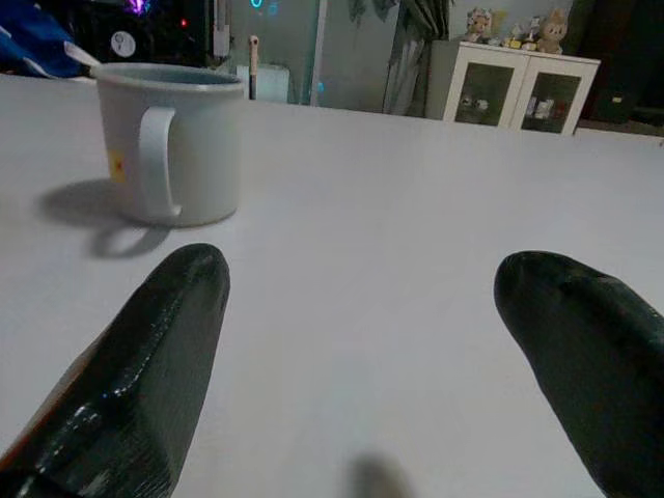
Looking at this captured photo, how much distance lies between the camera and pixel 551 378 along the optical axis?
0.084 meters

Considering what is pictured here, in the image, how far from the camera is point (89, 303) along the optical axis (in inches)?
6.80

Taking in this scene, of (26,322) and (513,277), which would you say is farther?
(26,322)

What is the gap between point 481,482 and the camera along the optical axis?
0.391ft

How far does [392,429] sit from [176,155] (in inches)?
6.69

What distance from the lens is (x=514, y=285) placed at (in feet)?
0.313

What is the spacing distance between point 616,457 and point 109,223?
246 millimetres

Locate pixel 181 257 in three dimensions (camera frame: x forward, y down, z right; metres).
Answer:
(0.084, 0.003, -0.030)

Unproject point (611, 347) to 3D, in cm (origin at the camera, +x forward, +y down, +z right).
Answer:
(6.7, 1.6, 4.5)

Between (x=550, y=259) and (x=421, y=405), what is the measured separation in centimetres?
7.8

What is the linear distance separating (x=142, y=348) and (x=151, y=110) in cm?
17.7

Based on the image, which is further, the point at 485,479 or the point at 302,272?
the point at 302,272

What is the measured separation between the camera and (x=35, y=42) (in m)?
0.738

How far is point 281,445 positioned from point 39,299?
12.2 centimetres

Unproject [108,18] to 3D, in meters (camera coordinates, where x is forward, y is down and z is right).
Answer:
(0.883, -0.484, -0.473)

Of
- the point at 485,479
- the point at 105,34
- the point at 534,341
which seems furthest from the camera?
the point at 105,34

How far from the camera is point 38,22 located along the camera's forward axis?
2.458 feet

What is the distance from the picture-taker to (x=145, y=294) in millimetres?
71

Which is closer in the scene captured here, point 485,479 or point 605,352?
point 605,352

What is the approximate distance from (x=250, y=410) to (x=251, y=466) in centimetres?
1.9

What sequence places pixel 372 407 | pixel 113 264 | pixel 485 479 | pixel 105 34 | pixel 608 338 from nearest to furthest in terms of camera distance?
pixel 608 338
pixel 485 479
pixel 372 407
pixel 113 264
pixel 105 34

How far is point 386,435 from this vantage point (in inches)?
5.16

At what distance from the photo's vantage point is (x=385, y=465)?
0.122 metres
